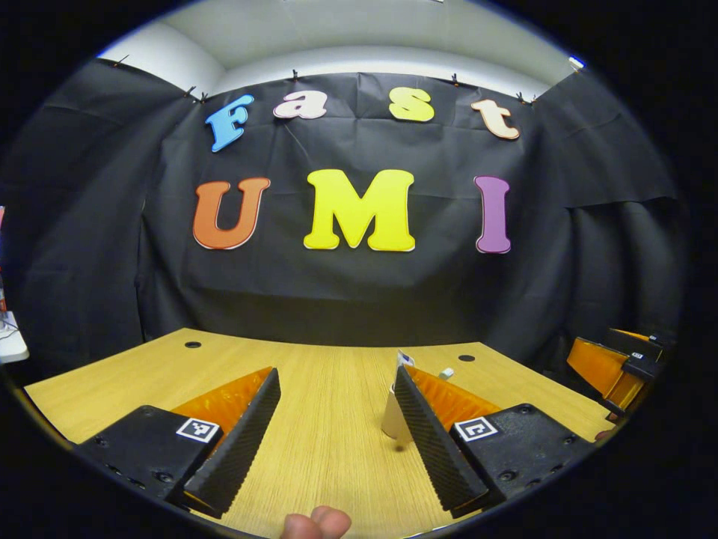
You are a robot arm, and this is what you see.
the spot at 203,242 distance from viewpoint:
511mm.
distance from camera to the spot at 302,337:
495mm.
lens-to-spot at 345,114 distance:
517mm.
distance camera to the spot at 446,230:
489mm.
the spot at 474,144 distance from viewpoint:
493mm.
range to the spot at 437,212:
486mm.
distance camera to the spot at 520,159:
473mm.
